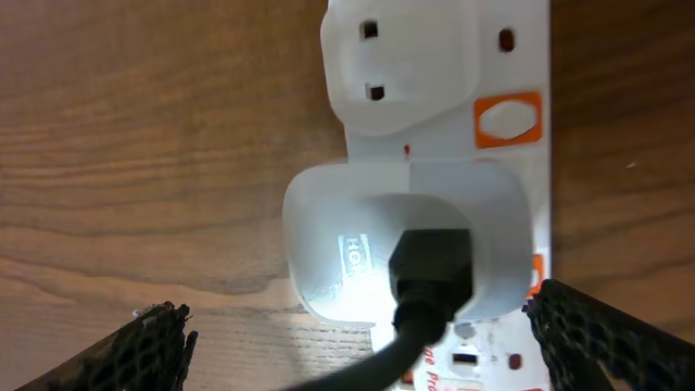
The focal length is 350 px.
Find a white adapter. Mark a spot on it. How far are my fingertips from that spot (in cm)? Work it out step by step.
Where the fingertips would meet: pixel (343, 323), depth ≈ 9.5 cm
White adapter: pixel (438, 70), depth ≈ 10.5 cm
Forward = object depth - fingertip depth = 10.5 - 9.5 = 1.0 cm
Right of the fingertips ≈ 2.8 cm
Down from the fingertips ≈ -7.2 cm
Total distance = sqrt(forward^2 + right^2 + down^2) = sqrt(1.0^2 + 2.8^2 + (-7.2)^2) = 7.8 cm
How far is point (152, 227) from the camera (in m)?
0.189
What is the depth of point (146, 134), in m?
0.176
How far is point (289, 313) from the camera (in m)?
0.178
